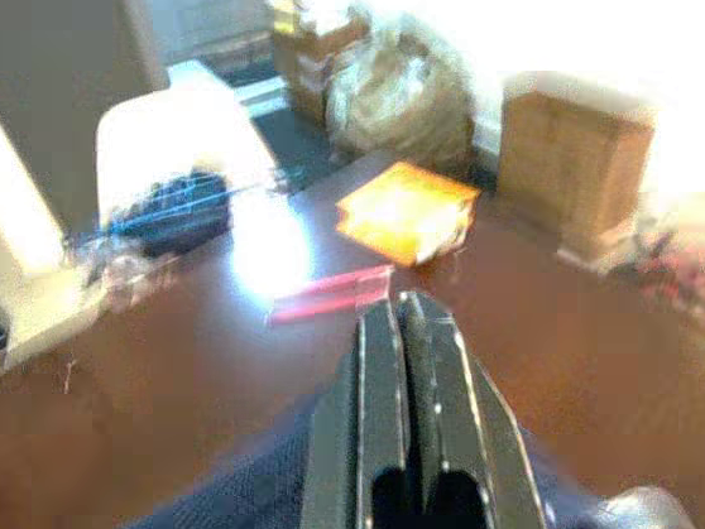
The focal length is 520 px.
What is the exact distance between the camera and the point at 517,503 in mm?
64

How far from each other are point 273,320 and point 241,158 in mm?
527

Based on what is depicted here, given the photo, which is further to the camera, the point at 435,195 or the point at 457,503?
the point at 435,195

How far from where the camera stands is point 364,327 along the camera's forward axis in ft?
0.30

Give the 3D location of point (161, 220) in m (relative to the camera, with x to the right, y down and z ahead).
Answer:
(-0.333, -0.078, 0.899)

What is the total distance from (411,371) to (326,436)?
0.02 meters

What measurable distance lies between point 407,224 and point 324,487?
59.0 cm

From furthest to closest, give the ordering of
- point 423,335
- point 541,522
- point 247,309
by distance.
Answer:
point 247,309
point 423,335
point 541,522

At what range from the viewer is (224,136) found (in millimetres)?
969

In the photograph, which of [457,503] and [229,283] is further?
[229,283]

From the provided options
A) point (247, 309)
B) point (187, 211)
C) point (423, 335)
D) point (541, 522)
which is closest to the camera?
point (541, 522)

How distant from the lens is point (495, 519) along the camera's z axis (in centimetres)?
6.2

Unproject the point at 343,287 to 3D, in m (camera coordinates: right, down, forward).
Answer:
(-0.010, 0.024, 0.569)

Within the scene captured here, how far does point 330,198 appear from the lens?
75.1 centimetres

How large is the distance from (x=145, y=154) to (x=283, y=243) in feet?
1.44

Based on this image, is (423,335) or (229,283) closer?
(423,335)

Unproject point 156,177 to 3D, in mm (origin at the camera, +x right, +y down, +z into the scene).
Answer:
(-360, -161, 945)

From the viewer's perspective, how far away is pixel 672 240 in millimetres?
920

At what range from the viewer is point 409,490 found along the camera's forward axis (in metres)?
0.07

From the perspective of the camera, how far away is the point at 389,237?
2.050ft

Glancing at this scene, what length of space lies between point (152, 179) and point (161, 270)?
0.19 metres

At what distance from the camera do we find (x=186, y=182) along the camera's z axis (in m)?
0.97
